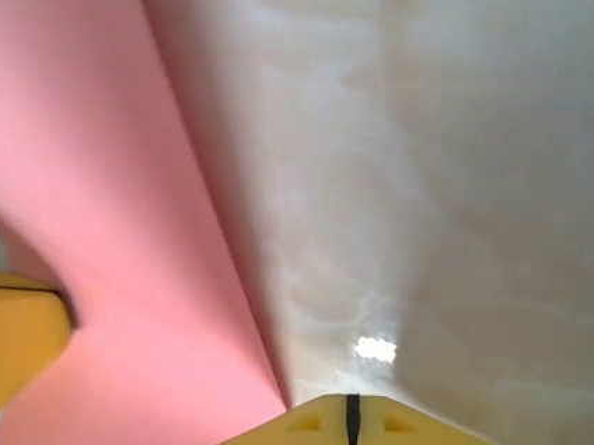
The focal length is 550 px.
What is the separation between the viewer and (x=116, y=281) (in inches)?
5.46

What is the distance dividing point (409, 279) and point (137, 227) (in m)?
0.07

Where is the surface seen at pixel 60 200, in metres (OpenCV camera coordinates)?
(-0.058, -0.005, 0.142)

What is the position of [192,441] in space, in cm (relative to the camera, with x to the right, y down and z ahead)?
(-2.6, 5.5, 14.0)

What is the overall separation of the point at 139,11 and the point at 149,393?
0.09 meters

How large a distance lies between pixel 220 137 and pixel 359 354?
4.8 cm

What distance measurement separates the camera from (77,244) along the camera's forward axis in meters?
0.14

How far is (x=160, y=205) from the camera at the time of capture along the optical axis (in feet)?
0.40

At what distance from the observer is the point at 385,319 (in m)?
0.10

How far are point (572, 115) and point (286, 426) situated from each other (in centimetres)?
5.9

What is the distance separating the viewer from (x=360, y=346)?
0.10m

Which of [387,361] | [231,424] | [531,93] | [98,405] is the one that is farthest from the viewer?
[98,405]

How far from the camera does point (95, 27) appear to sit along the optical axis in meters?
0.12

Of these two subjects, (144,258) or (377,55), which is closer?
(377,55)

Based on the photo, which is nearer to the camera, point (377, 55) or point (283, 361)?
point (377, 55)

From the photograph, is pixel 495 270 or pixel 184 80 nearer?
pixel 495 270

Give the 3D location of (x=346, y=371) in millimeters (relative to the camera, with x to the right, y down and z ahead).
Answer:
(10, 29, 105)

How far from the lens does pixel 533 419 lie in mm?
86

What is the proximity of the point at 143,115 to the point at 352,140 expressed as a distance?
0.05 metres

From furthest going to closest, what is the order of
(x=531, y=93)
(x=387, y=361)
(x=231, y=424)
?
(x=231, y=424) > (x=387, y=361) > (x=531, y=93)

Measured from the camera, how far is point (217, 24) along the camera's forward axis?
99 mm

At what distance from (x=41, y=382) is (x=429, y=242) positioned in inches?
5.57

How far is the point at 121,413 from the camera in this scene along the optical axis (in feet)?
0.51
